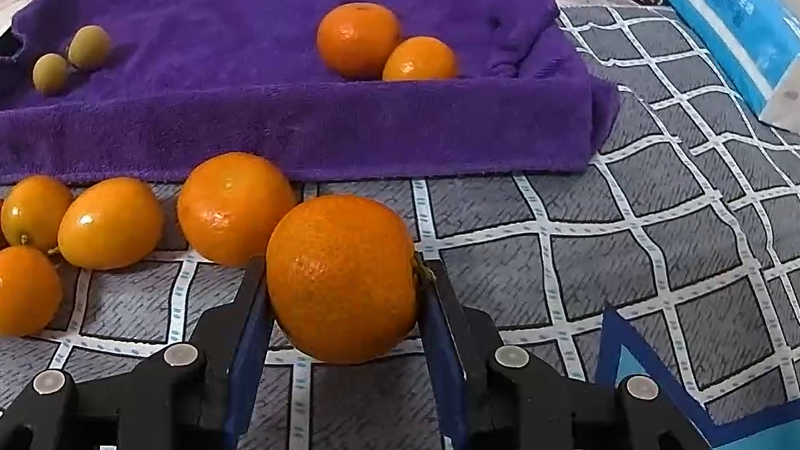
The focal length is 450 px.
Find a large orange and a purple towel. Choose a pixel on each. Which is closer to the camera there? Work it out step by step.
Large orange: at (339, 258), depth ≈ 9.6 cm
Purple towel: at (215, 64), depth ≈ 22.9 cm
Compare the depths: 9.6 < 22.9
Closer to the camera: large orange
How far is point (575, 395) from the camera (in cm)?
6.7
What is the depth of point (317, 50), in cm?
21.6
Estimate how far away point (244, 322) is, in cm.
8.8
